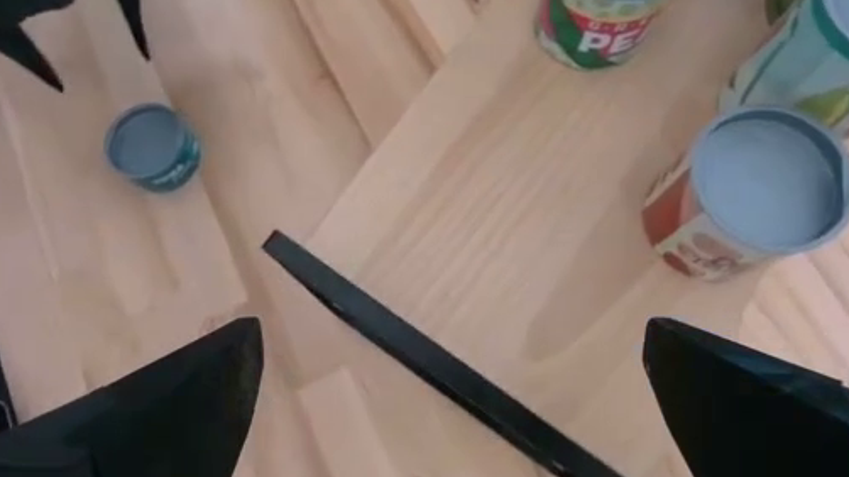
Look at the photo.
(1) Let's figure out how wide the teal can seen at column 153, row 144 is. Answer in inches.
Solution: About 2.9 inches.
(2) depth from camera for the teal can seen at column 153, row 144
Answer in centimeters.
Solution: It's roughly 43.6 centimeters from the lens.
